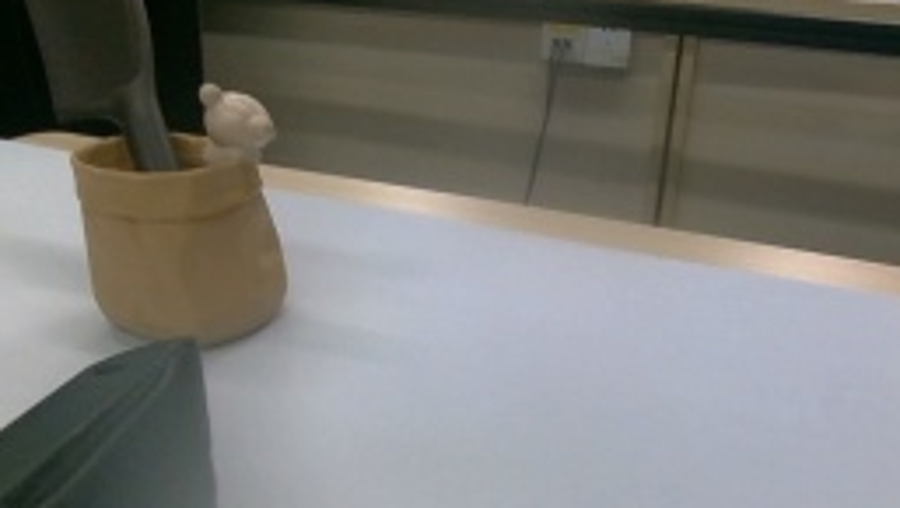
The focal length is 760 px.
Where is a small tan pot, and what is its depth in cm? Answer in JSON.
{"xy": [183, 257], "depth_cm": 31.3}
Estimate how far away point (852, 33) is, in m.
1.27
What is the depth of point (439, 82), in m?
1.62
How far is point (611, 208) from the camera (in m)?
1.61
